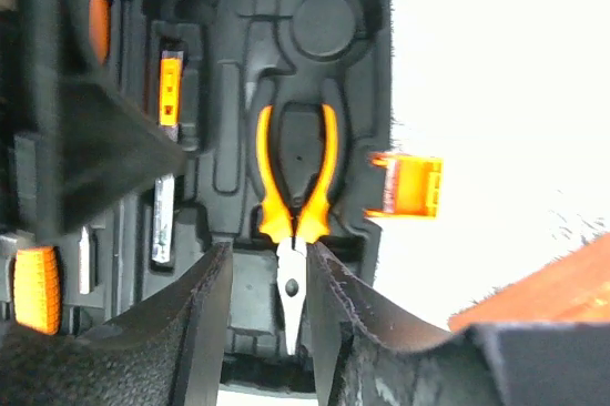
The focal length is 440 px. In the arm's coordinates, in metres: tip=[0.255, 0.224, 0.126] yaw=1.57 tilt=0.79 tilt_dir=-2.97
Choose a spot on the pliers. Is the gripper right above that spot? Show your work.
Pliers: at (277, 220)
Where the gripper would land: (300, 214)
Error right in the picture ≈ -0.013 m
Error up in the picture ≈ -0.003 m
Picture right, in the arm's axes = (cos(yaw), sin(yaw)) = (cos(1.57), sin(1.57)) = (0.001, 1.000)
Picture up, in the arm's axes = (-sin(yaw), cos(yaw)) = (-1.000, 0.001)
Move = error right · picture right + error up · picture up = -0.013 · (0.001, 1.000) + (-0.003) · (-1.000, 0.001) = (0.003, -0.013) m
New position = tip + move = (0.255, 0.224) + (0.003, -0.013) = (0.258, 0.211) m
Distance to move = √(0.003² + (-0.013)²) = 0.013 m
Lined up (within 0.02 m)? 0.013 < 0.02, so yes
